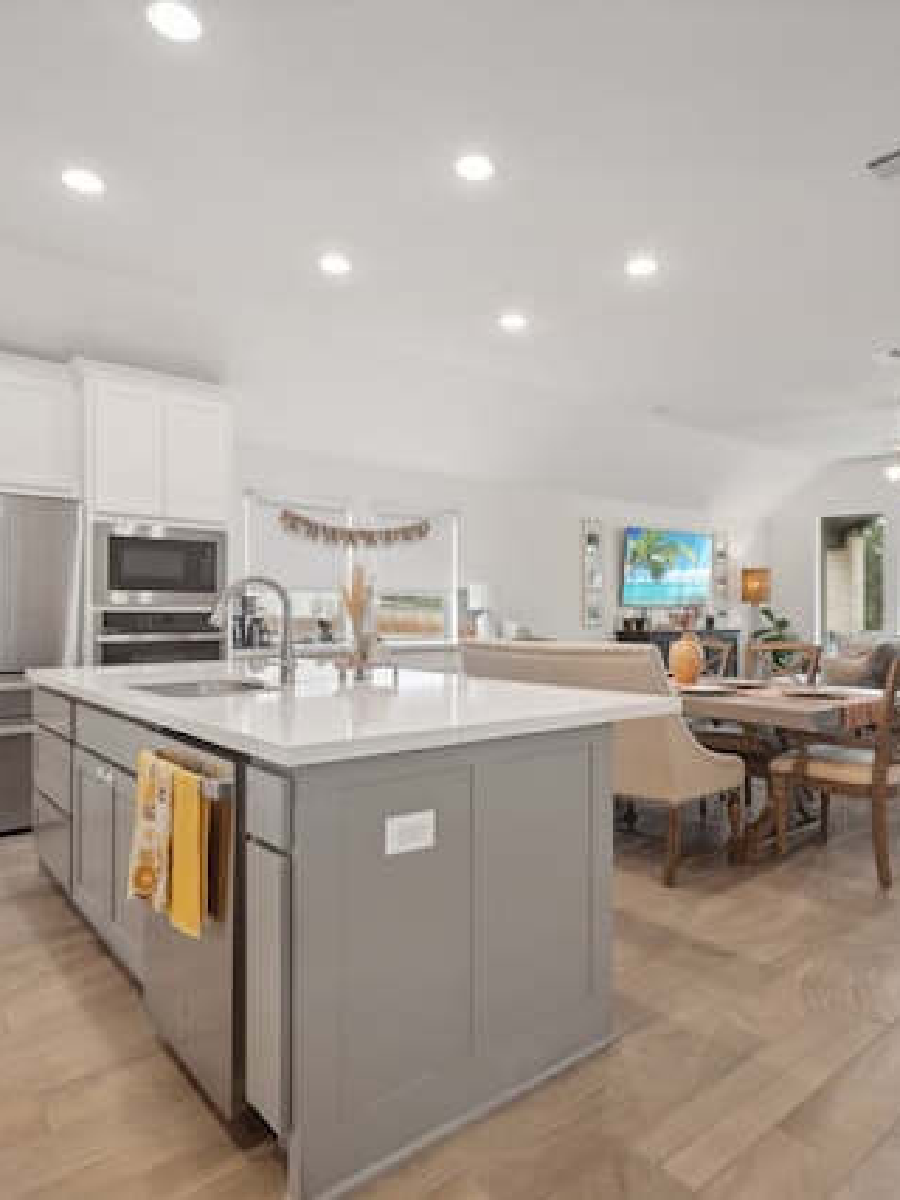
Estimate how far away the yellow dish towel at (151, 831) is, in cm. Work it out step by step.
Edge pixels: (159, 755), (147, 904)
True size ≈ 34.8 cm
Apparent size = √((159 − 147)² + (904 − 755)²) = 149 px
Focal length ≈ 810 px
Distance = focal length × true size ÷ apparent size = 810 × 34.8 ÷ 149 = 189.2 cm
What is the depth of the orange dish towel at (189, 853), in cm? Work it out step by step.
Edge pixels: (193, 771), (185, 936)
True size ≈ 35.7 cm
Apparent size = √((193 − 185)² + (936 − 771)²) = 165 px
Distance = focal length × true size ÷ apparent size = 810 × 35.7 ÷ 165 = 175.3 cm
